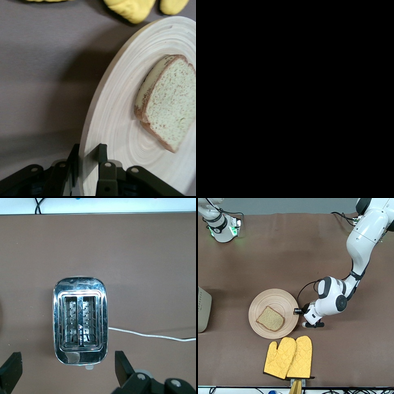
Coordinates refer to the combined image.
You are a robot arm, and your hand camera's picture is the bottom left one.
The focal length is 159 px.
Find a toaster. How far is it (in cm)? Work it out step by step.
Pixel: (80, 320)
Endpoints: (80, 277), (80, 365)
Span in the image = 365 − 277 = 88 px
True span ≈ 24.5 cm
Distance from the camera = focal length × true span / span in the image = 159 × 24.5 / 88 = 44.3 cm
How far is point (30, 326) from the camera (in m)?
0.616
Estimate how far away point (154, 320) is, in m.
0.624
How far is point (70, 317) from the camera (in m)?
0.505
